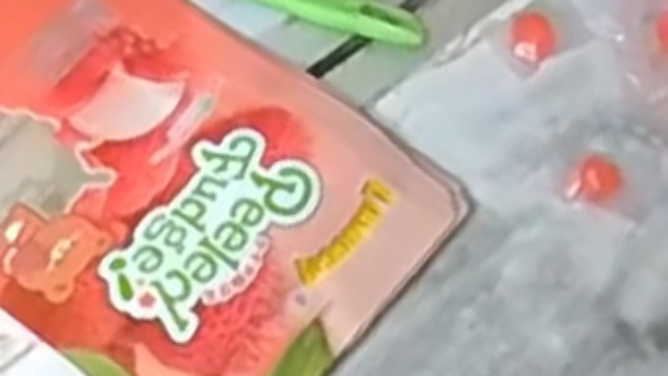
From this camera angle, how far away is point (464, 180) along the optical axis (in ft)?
2.021

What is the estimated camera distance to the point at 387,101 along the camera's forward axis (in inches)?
25.05

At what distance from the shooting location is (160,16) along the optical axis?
62.9 centimetres

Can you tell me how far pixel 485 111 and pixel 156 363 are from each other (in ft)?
0.644

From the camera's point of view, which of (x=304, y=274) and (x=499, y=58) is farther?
(x=499, y=58)

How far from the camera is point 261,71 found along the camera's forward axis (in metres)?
0.615

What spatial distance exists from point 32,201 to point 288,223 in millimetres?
115

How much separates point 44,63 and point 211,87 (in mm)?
79

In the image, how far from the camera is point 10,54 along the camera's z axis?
2.044 feet

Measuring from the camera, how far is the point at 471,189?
2.010 feet

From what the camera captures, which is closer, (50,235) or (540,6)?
(50,235)

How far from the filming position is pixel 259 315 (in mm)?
551

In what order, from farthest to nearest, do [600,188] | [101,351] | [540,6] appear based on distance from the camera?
[540,6]
[600,188]
[101,351]

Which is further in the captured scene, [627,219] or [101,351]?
[627,219]

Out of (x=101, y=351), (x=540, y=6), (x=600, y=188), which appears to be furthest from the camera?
(x=540, y=6)

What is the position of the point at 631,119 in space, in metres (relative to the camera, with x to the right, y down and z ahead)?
(0.134, -0.031, 0.631)

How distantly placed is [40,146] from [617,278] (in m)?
0.257

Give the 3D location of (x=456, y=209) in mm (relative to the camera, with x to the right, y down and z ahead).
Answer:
(51, 9, 581)

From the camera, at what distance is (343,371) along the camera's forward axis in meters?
0.572

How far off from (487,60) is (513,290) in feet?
0.382

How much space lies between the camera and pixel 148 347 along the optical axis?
1.776 ft

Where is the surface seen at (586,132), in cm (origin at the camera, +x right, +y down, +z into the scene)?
(11.4, -2.5, 63.1)
